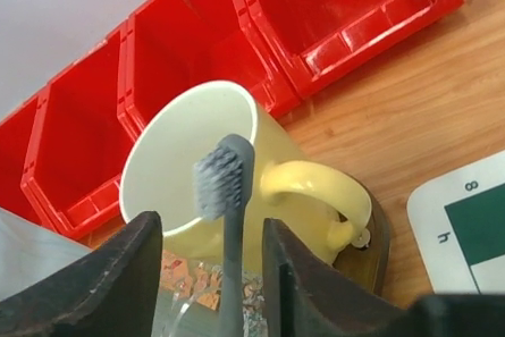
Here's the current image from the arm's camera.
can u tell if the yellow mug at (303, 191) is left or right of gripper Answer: right
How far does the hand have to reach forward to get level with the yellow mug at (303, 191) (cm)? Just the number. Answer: 2.6
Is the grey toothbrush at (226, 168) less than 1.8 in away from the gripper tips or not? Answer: yes
